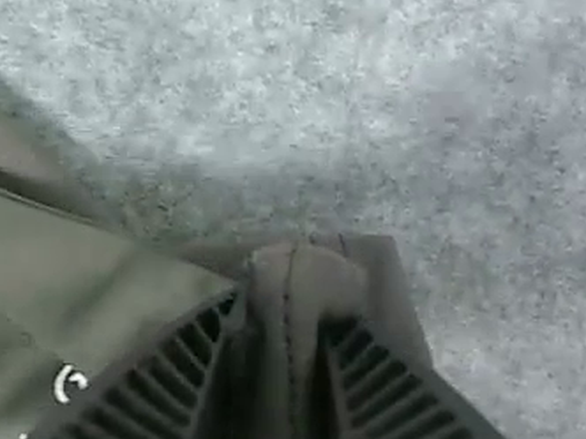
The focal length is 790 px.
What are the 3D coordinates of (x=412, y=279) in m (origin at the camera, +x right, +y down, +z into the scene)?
(0.030, 0.015, 0.197)

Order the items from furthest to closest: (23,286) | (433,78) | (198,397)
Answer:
1. (433,78)
2. (23,286)
3. (198,397)

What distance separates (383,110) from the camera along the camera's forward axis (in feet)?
0.63

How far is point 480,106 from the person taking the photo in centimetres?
19.4

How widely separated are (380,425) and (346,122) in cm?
10.5

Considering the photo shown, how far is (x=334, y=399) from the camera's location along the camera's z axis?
0.356ft

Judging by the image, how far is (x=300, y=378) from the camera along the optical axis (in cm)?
12.7

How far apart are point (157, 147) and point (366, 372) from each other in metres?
0.10

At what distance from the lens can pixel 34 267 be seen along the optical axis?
0.561 ft

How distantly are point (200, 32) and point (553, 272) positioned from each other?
106 millimetres

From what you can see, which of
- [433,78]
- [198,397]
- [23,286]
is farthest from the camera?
[433,78]

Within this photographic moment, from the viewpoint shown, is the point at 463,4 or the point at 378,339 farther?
the point at 463,4

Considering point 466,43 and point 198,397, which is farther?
point 466,43

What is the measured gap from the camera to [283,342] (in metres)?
0.13

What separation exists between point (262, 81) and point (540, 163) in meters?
0.07

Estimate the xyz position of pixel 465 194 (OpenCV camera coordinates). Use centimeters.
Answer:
(4.3, -0.6, 19.6)

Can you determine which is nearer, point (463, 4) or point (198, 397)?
point (198, 397)

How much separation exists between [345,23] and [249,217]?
53 mm

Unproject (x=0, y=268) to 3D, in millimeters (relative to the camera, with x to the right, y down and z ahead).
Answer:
(-61, 10, 172)

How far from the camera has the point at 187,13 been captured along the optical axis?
0.621ft

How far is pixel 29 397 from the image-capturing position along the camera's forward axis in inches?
6.96

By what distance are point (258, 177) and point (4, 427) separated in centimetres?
7.8

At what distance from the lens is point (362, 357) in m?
0.12
